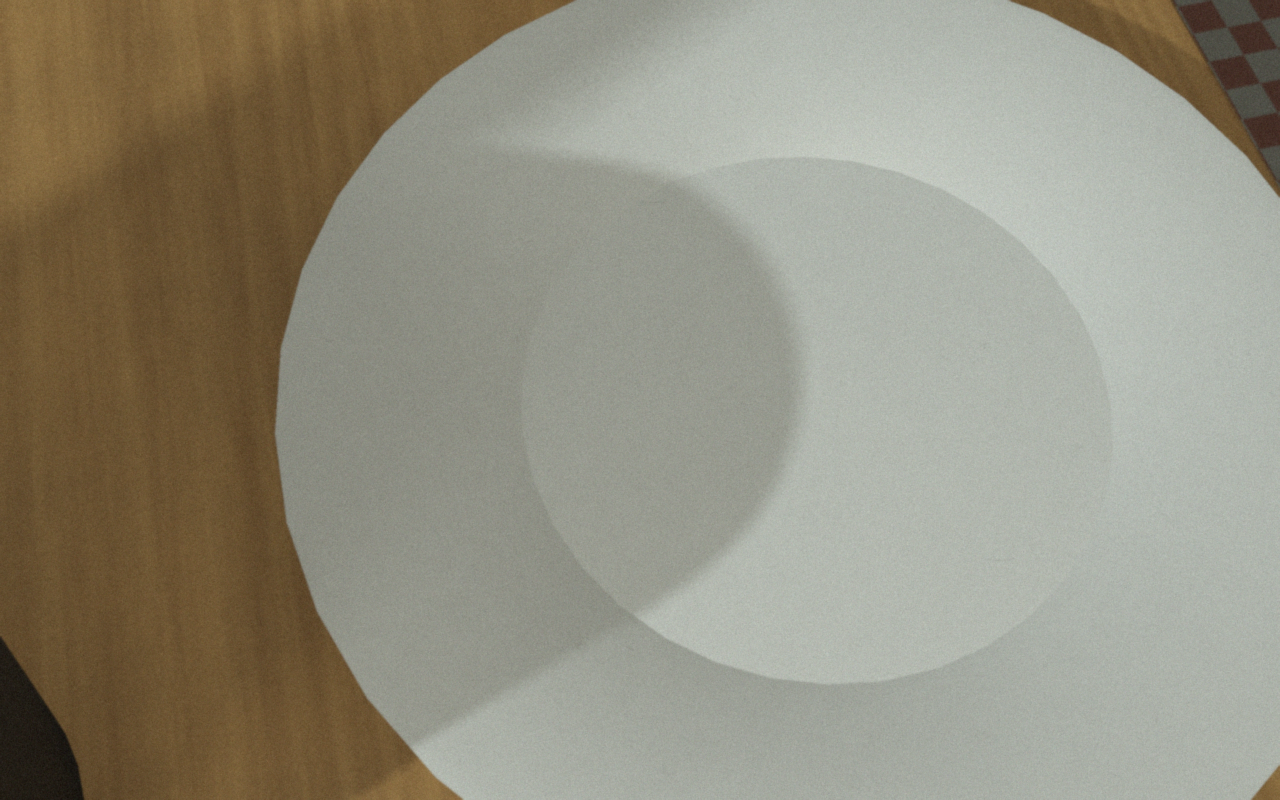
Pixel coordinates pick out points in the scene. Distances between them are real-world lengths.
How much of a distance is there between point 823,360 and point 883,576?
0.039m

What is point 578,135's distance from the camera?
0.242 metres

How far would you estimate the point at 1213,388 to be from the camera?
8.65 inches

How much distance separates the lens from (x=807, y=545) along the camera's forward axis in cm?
21.3

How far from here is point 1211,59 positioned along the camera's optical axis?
1.384m

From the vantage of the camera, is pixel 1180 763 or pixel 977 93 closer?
pixel 1180 763

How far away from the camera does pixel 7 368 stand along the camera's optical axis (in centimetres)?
23.1

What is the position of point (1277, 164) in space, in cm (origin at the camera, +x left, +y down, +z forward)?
(-62.9, -23.2, 132.4)

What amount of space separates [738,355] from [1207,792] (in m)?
0.097

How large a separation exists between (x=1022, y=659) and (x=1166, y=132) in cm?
10.1

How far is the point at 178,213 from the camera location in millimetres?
246

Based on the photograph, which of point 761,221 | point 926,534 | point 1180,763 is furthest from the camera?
point 761,221

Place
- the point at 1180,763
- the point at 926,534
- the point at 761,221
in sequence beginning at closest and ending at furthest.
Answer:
the point at 1180,763, the point at 926,534, the point at 761,221

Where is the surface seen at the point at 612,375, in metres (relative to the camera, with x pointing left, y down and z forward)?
(0.005, -0.004, 0.227)

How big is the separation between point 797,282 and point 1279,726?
0.103 metres

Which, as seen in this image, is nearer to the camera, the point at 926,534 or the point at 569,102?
the point at 926,534

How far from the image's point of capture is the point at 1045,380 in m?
0.227

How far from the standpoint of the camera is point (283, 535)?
217 mm

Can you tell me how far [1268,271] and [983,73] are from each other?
2.41 inches

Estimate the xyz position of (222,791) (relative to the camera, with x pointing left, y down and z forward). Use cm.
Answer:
(6.2, 5.8, 19.9)

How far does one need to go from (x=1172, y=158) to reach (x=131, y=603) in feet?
0.628

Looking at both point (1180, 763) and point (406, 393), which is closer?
point (1180, 763)

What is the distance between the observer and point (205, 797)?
7.81 inches
